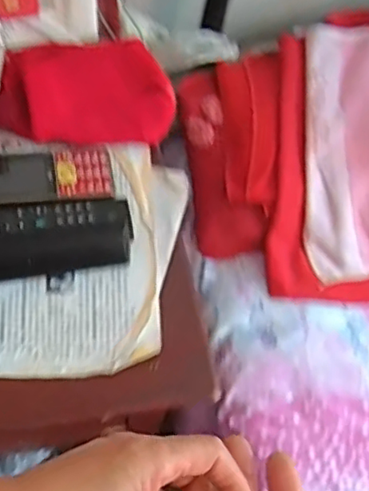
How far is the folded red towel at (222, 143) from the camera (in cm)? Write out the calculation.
Edges: (226, 62), (243, 253)
True size ≈ 24.7 cm
Size in pixels = √((243 - 226)² + (253 - 62)²) = 192 px
Focal length ≈ 630 px
Distance = focal length · true size / size in pixels = 630 · 24.7 / 192 = 81.0 cm
